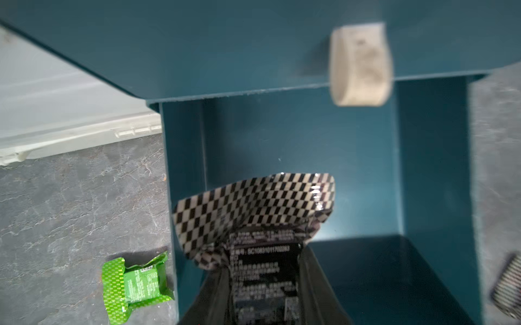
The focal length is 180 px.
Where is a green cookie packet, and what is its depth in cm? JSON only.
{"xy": [134, 286], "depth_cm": 21.7}
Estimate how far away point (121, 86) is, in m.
0.076
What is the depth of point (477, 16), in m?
0.052
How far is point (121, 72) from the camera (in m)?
0.067
